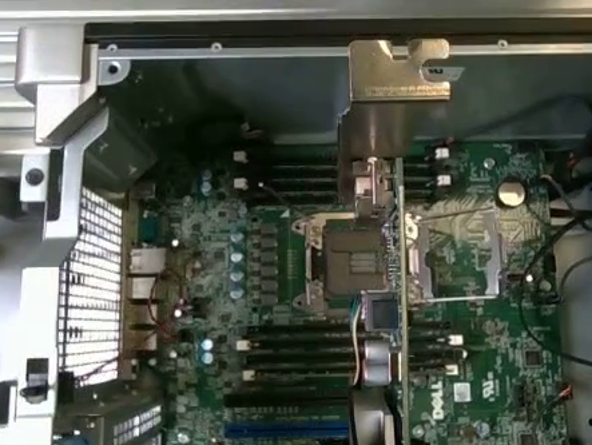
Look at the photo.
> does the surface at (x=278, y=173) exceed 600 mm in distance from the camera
No.
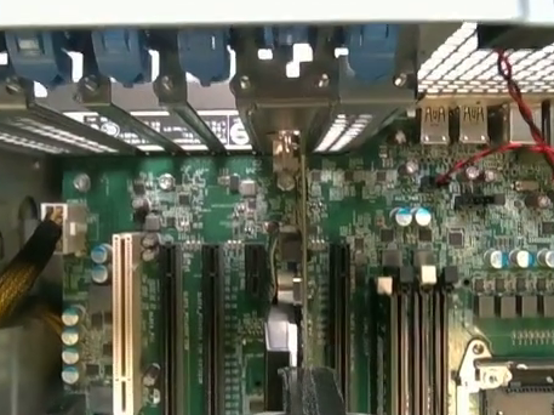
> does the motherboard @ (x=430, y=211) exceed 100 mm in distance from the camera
Yes.
